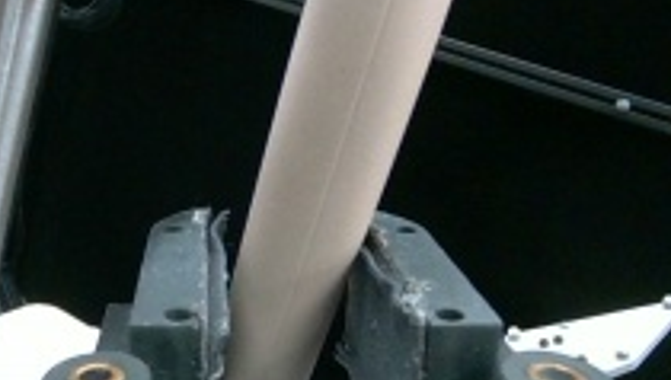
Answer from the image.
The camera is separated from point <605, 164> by 110.7 centimetres.
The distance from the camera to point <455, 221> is 117.9 centimetres.
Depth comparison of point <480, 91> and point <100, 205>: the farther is point <100, 205>.
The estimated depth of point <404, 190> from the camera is 119.6 centimetres.
